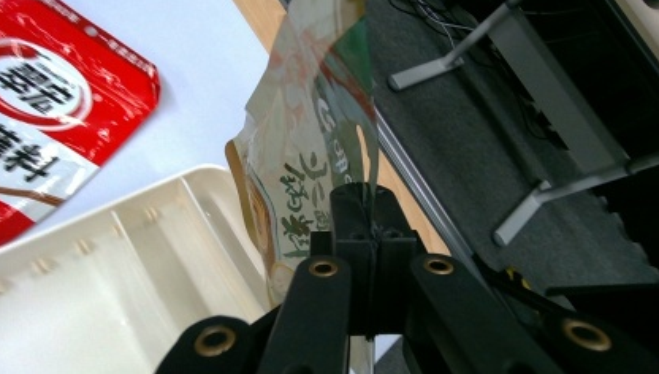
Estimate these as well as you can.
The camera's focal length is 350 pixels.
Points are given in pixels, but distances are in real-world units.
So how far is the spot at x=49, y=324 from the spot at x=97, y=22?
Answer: About 26.1 centimeters.
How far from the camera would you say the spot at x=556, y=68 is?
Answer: About 132.3 centimeters.
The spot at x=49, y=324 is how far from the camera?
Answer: About 23.2 centimeters.
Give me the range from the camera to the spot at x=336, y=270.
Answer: About 7.1 centimeters.
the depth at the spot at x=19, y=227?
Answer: About 24.0 centimeters.
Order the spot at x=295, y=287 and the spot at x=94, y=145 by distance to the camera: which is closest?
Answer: The spot at x=295, y=287.
